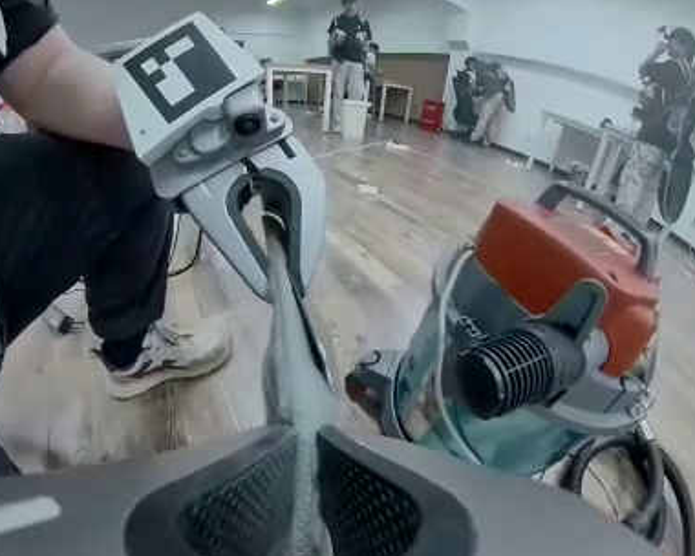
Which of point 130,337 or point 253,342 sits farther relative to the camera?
point 253,342

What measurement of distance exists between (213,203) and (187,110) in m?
0.064

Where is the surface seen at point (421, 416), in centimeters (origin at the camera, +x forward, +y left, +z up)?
(36.8, -11.0, -19.5)

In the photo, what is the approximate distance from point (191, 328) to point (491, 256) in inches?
25.78

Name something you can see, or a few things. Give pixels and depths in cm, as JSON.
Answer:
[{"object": "black ribbed round fitting", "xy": [518, 366], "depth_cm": 16.8}]

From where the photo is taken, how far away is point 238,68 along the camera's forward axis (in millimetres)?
152

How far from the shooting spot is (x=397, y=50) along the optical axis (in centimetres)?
490.5

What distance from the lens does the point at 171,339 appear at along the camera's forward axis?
46.1cm

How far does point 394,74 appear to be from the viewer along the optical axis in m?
5.265

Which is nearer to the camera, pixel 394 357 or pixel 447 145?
pixel 394 357

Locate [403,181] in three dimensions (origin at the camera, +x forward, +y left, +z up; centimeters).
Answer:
(179.8, -37.4, 63.2)

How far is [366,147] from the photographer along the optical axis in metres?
2.649

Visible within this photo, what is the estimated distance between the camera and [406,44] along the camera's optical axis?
4709 millimetres

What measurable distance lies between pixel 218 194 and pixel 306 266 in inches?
3.17

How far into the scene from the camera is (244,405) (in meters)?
0.489

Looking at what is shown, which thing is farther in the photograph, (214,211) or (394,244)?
(394,244)

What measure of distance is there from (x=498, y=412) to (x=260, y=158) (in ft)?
0.788

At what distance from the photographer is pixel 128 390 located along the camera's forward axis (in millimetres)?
430
